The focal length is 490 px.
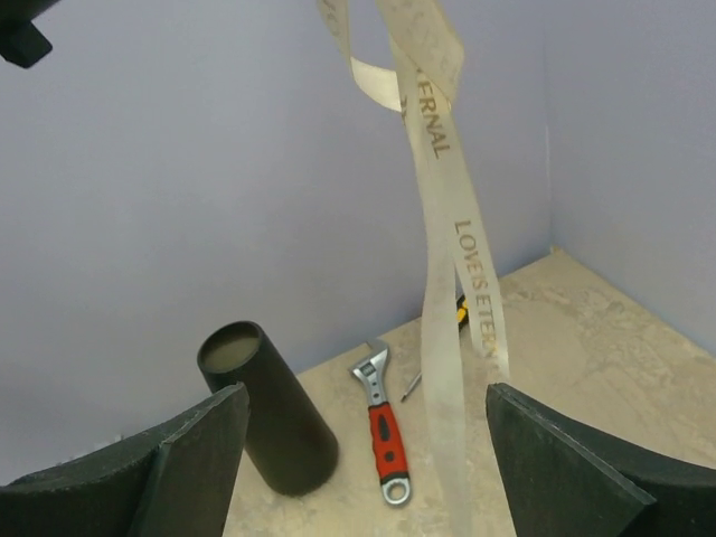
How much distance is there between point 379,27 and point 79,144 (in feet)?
1.139

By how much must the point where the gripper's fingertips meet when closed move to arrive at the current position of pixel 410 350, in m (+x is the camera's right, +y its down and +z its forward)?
(0.073, 0.081, 0.553)

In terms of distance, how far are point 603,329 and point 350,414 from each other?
35.3 centimetres

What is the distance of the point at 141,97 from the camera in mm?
509

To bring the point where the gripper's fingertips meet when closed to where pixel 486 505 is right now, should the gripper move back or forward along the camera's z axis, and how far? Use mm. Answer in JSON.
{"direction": "forward", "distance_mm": 350}

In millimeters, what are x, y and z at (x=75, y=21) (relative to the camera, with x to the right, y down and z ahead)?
(-264, -231, 462)

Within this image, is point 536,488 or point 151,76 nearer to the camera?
point 536,488

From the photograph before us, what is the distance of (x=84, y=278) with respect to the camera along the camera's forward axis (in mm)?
584

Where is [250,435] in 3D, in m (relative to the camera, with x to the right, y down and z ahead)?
(-0.111, 0.173, 0.503)

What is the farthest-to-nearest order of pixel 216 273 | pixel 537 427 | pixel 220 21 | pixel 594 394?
pixel 216 273
pixel 594 394
pixel 220 21
pixel 537 427

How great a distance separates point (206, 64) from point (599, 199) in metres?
0.519

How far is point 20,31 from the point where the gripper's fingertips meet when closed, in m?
0.237

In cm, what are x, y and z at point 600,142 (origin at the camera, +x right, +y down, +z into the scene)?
(30.7, -15.9, 60.3)

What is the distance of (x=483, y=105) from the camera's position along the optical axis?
638 mm

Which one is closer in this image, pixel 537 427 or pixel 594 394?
pixel 537 427

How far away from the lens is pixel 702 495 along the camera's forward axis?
5.1cm

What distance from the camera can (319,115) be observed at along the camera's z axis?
57.7cm

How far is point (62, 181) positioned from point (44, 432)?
1.207 ft

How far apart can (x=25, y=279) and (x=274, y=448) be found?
0.345 m

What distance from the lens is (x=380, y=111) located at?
0.598 meters

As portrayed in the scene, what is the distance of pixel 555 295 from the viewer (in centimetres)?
70.1

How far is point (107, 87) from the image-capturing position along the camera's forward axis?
49.5 cm

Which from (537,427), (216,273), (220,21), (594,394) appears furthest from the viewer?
(216,273)

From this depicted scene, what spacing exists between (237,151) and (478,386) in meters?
0.412

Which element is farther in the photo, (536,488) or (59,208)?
(59,208)

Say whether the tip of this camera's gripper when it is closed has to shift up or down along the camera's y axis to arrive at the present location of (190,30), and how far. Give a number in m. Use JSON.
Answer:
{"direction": "up", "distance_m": 0.277}

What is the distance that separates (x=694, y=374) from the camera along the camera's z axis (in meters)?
0.541
